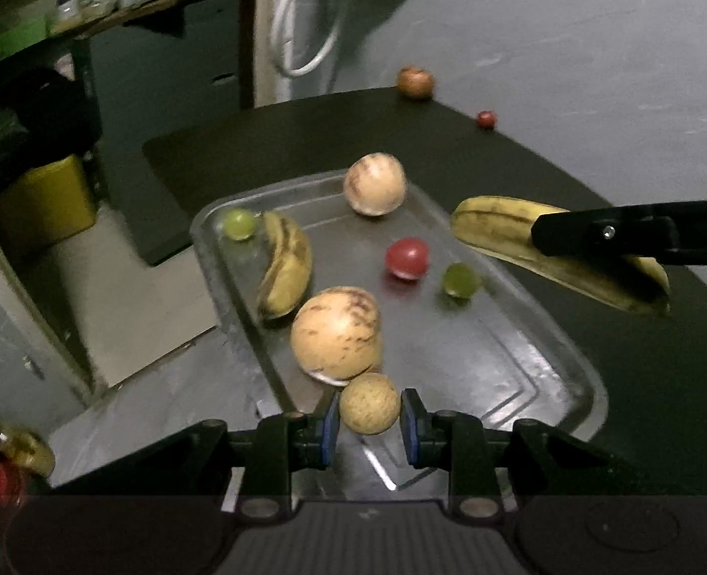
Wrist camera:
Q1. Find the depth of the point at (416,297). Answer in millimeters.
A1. Depth: 270 millimeters.

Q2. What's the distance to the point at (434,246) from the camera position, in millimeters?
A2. The camera is 309 millimeters from the point at (434,246).

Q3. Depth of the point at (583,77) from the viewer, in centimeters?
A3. Its depth is about 38.4 centimeters.

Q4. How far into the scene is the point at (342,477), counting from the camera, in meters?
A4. Maybe 0.178 meters.

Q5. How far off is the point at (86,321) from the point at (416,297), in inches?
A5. Approximately 49.9 inches.

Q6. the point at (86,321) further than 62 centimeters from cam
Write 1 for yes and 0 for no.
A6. 1

